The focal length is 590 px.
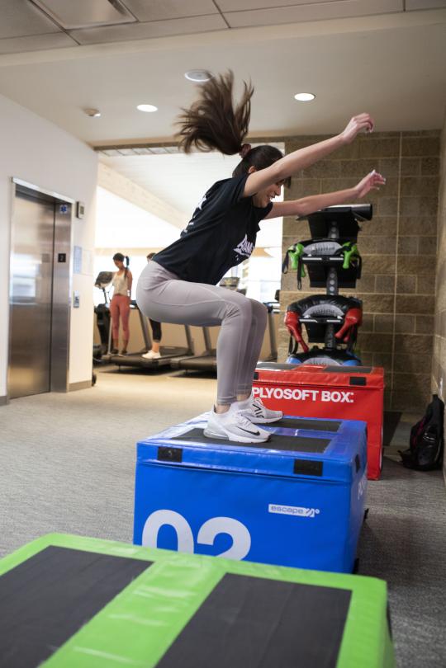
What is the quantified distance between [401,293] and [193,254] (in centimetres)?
449

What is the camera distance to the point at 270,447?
75.2 inches

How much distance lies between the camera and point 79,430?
173 inches

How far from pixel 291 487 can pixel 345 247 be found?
3.52 metres

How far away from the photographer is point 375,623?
2.88ft

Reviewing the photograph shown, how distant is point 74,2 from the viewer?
396cm

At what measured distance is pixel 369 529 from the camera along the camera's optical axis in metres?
2.42

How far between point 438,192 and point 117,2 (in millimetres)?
3544

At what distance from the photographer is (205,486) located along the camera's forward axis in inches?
72.2

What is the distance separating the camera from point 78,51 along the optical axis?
466 cm

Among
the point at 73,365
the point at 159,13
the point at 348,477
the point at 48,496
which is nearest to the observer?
the point at 348,477

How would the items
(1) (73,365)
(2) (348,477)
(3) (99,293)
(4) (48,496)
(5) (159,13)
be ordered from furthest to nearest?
1. (3) (99,293)
2. (1) (73,365)
3. (5) (159,13)
4. (4) (48,496)
5. (2) (348,477)

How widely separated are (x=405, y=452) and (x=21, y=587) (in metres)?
3.10

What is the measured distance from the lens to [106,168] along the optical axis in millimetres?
8875

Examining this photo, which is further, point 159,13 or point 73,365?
point 73,365

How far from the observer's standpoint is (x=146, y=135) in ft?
22.2

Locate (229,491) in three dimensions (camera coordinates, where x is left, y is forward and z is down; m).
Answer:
(-0.02, 1.82, 0.48)

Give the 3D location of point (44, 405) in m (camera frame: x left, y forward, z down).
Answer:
(1.70, 5.64, 0.68)

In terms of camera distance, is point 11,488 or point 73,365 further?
point 73,365

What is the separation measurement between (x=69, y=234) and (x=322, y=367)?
3.83 m

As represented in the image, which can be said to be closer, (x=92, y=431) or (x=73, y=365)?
(x=92, y=431)

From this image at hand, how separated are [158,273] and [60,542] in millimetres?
1157

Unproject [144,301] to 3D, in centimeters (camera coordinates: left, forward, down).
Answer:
(29, 216, -12)
